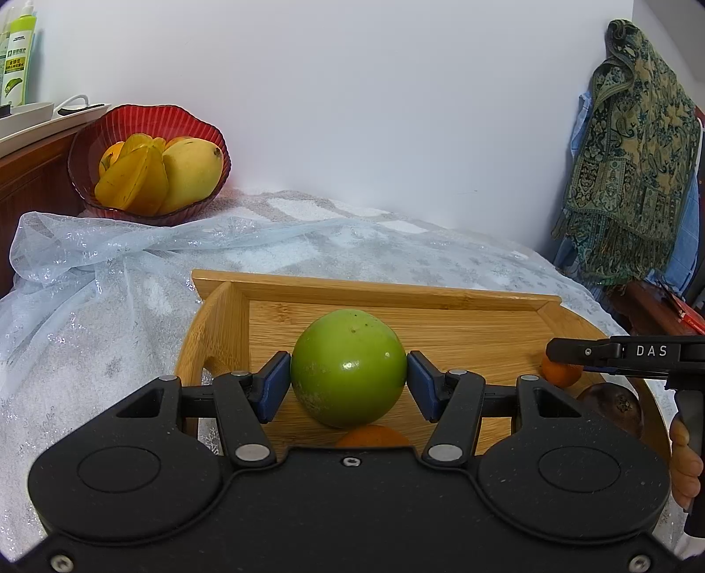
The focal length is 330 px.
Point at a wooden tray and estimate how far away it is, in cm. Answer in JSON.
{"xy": [397, 293], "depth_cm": 25.9}
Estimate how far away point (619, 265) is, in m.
0.591
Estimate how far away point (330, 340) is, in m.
0.133
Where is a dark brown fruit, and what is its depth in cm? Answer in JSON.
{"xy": [617, 406], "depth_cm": 15.3}
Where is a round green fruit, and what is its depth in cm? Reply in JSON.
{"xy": [348, 362], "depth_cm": 12.6}
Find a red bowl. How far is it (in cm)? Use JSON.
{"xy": [132, 110], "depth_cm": 33.7}
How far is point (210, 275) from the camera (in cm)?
21.2
